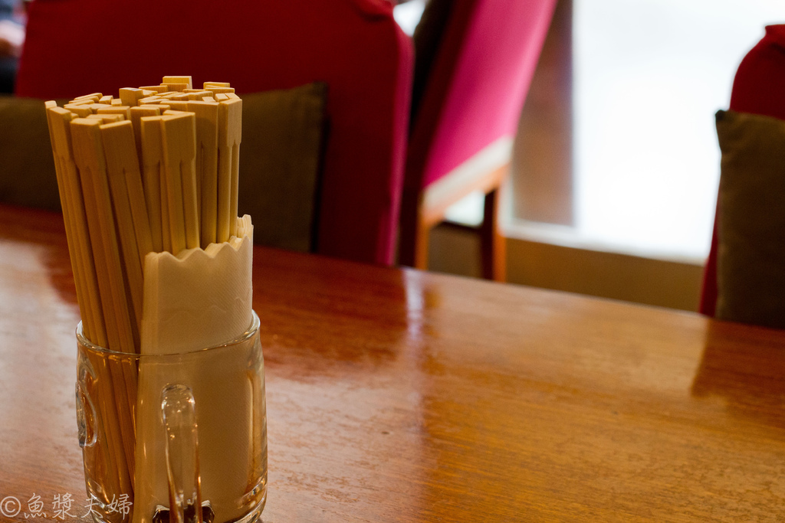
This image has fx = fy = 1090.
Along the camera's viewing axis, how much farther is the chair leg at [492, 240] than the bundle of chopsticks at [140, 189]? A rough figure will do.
173 centimeters
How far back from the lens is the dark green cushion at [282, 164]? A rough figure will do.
134 centimeters
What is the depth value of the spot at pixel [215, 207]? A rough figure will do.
60 centimeters
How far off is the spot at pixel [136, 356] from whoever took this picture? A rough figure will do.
59 centimeters
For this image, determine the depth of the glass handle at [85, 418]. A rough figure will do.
62 centimeters
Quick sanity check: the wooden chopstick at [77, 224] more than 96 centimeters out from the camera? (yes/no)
No
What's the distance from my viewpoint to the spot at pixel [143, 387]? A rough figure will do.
58 centimeters
